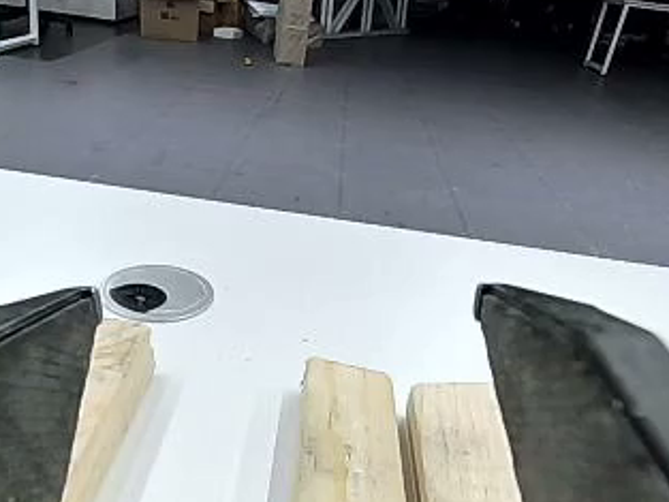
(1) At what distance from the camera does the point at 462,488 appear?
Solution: About 21.4 centimetres.
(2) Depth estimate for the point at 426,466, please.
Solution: That's 22.1 centimetres.
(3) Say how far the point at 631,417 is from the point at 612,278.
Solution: I get 40.3 centimetres.
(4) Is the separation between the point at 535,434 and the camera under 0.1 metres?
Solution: Yes
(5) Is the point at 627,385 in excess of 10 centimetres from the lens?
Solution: No
